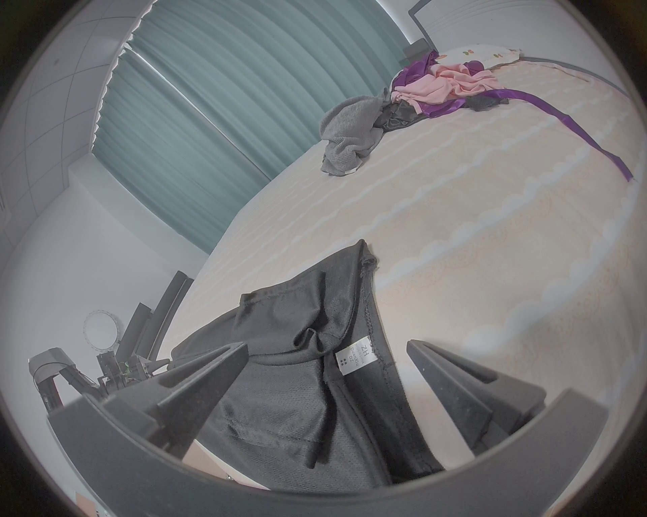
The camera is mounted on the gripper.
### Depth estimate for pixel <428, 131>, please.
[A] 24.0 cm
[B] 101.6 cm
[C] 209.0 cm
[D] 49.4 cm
[A]

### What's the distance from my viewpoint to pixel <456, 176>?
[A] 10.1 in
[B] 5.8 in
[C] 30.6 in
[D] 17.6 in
[B]

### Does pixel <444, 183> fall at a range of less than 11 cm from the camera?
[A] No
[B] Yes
[A]

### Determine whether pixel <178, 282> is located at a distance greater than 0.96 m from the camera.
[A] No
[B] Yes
[B]

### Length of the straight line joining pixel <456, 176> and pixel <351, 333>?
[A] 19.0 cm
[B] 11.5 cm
[A]

